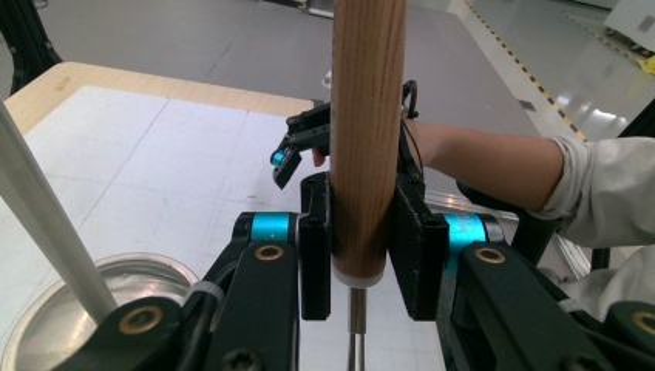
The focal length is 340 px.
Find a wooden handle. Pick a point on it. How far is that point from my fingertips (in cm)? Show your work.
Where the fingertips would meet: at (356, 207), depth ≈ 11.4 cm
Wooden handle: at (369, 19), depth ≈ 7.8 cm
Forward = object depth - fingertip depth = 7.8 - 11.4 = -3.6 cm
Right of the fingertips ≈ 0.0 cm
Down from the fingertips ≈ -4.6 cm
Distance = √(forward² + right² + down²) = √((-3.6)² + 0.0² + (-4.6)²) = 5.8 cm
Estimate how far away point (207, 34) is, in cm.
219.1
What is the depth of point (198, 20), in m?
2.322
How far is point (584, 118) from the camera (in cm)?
235.3
